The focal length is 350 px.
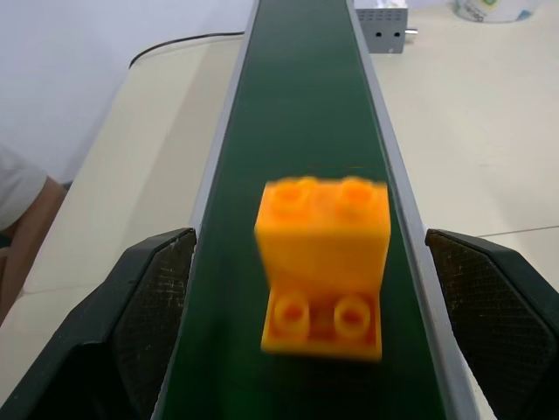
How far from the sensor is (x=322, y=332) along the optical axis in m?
0.094

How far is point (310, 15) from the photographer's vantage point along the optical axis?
289 mm

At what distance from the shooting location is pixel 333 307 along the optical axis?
0.317 feet

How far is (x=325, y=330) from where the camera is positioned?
0.094 metres

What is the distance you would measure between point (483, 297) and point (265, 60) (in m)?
0.211

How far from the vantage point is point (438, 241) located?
0.308 ft

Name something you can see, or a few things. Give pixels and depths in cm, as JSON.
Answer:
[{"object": "yellow-orange block", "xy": [322, 263], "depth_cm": 9.2}]

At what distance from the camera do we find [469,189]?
0.248m

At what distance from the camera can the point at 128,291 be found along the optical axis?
6.3 cm

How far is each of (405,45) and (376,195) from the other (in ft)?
1.289

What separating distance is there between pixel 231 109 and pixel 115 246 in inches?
5.66

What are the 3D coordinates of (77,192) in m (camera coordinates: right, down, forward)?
(-0.186, -0.018, 0.314)

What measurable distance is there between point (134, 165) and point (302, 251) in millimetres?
285

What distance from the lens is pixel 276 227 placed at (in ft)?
0.288

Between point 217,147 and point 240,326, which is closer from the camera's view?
point 240,326

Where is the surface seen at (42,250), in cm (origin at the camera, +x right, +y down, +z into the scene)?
(-18.7, 3.0, 26.8)

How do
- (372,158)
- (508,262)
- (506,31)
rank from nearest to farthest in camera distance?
(508,262), (372,158), (506,31)

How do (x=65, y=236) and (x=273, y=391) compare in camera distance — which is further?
(x=65, y=236)
